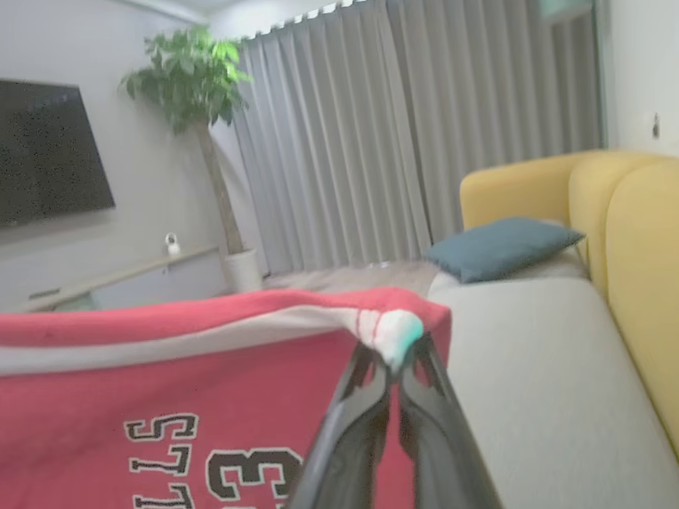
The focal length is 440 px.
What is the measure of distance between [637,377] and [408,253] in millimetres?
3132

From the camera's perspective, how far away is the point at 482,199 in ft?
8.819

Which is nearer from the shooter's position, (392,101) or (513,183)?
(513,183)

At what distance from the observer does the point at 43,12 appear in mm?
2711

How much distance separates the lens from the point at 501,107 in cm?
335.2

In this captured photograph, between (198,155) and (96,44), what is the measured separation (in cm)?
96.0

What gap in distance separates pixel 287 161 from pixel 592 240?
3149 mm

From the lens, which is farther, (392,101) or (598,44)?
(392,101)

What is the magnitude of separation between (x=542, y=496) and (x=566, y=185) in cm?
226.7

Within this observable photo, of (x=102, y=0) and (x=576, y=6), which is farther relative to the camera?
(x=102, y=0)

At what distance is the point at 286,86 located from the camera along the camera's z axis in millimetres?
4013

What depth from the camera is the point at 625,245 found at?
945 mm

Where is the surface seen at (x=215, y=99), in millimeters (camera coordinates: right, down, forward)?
(-877, -1110, 3389)

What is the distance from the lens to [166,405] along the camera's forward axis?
15.1 centimetres

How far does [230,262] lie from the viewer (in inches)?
138.53

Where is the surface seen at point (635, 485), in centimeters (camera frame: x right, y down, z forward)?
(37.0, 28.8, 48.1)

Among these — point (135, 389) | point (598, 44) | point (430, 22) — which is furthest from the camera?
point (430, 22)

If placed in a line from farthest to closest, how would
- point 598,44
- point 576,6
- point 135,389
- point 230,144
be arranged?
point 230,144 > point 598,44 > point 576,6 > point 135,389

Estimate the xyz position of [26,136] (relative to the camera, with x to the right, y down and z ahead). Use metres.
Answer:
(-1.596, -0.597, 2.459)

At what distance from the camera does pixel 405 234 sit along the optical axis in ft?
12.609

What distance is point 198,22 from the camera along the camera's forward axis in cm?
395.6

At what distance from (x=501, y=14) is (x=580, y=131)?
40.53 inches

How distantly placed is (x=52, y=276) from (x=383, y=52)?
9.147ft
